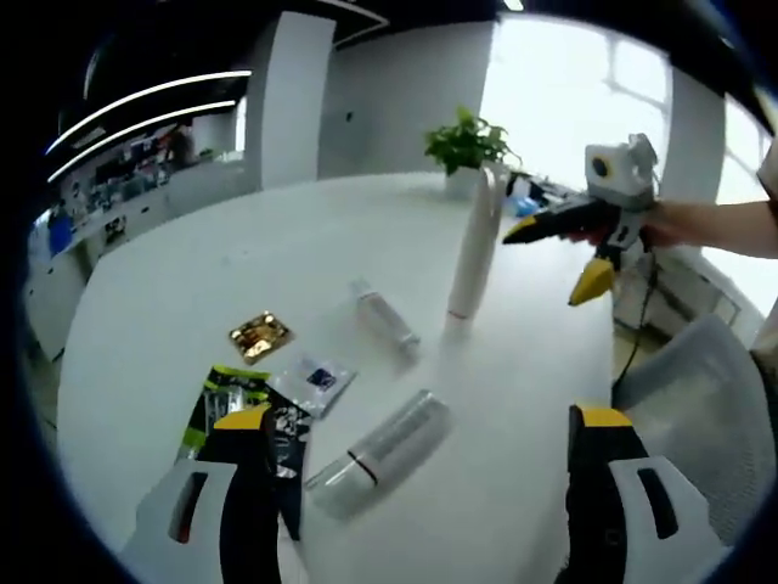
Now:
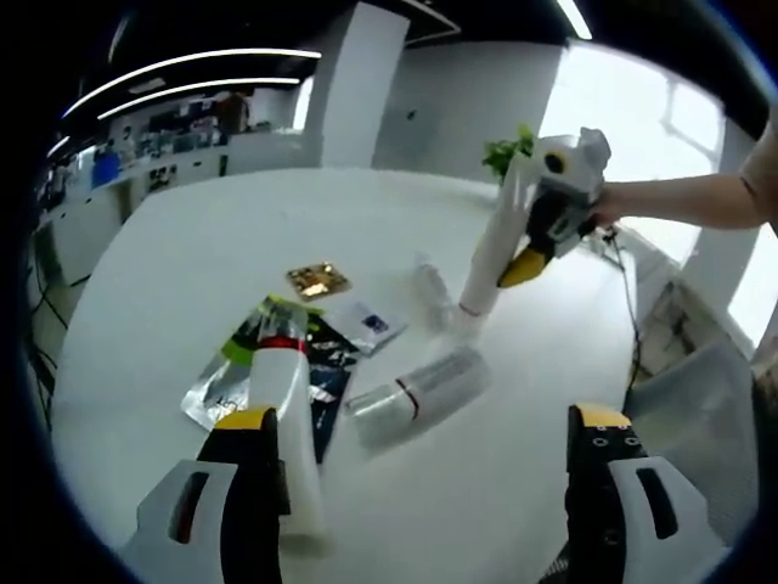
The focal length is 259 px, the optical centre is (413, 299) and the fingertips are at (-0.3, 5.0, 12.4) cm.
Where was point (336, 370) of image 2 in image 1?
[291, 442]
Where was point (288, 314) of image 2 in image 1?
[234, 385]
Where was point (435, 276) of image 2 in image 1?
[382, 305]
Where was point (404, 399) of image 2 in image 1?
[358, 471]
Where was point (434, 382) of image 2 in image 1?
[389, 445]
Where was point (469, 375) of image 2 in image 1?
[427, 426]
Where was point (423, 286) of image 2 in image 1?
[371, 320]
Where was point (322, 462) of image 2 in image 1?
[299, 537]
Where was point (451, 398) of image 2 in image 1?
[412, 455]
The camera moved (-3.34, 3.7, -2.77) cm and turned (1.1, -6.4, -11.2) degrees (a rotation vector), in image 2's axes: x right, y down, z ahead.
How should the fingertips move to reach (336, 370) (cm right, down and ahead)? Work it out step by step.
In image 1: (291, 442)
Lens distortion: too large to triangulate
Depth ≈ 19.7 cm
Right of the camera ≈ -6.2 cm
Down from the camera ≈ 5.7 cm
Offset = (right, down, depth) - fingertips = (-6.2, 5.7, 19.7) - (-0.3, 5.0, 12.4) = (-5.9, 0.7, 7.3) cm
Between the fingers? no
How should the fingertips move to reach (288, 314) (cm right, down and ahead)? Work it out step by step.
In image 1: (234, 385)
Lens distortion: too large to triangulate
Depth ≈ 19.3 cm
Right of the camera ≈ -10.1 cm
Down from the camera ≈ 1.2 cm
Offset = (right, down, depth) - fingertips = (-10.1, 1.2, 19.3) - (-0.3, 5.0, 12.4) = (-9.8, -3.8, 6.9) cm
Between the fingers? no
